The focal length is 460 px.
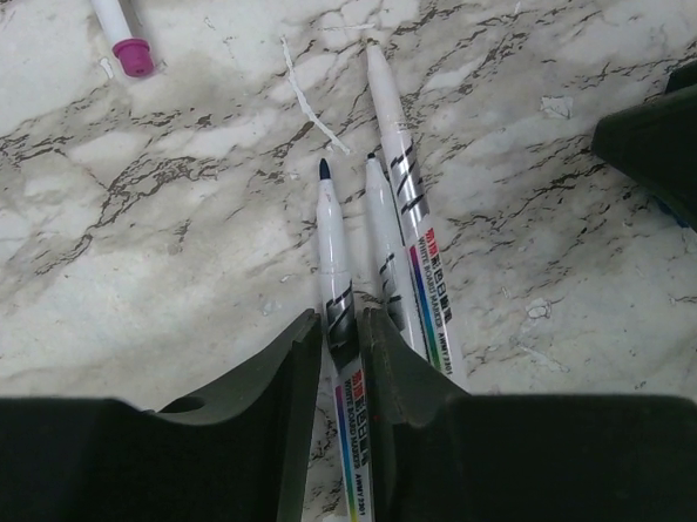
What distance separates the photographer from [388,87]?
0.146 m

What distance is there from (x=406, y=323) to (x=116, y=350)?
9.5cm

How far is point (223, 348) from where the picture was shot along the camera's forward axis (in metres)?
0.152

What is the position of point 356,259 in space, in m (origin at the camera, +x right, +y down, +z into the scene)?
(0.003, 0.000, 0.152)

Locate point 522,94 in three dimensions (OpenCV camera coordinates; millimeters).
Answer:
(58, -56, 151)

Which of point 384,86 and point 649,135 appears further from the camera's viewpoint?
point 384,86

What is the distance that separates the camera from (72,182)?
149mm

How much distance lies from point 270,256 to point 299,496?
7.3 cm

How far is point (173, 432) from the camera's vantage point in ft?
0.141

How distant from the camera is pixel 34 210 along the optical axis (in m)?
0.149

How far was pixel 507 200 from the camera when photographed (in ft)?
0.501

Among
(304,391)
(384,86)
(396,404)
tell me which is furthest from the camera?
(384,86)

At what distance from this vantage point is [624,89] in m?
0.152

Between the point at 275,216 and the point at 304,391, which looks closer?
the point at 304,391

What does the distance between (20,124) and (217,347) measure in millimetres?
94

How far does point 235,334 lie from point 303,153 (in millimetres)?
63

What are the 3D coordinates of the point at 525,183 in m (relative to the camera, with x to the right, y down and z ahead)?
(0.059, -0.026, 0.153)

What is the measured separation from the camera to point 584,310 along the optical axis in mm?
155

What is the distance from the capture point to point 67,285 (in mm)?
150

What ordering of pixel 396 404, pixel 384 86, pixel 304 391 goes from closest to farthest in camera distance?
pixel 396 404 → pixel 304 391 → pixel 384 86

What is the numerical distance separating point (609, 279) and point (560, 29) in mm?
86

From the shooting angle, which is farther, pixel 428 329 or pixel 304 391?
pixel 428 329

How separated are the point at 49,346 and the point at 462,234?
0.140 meters
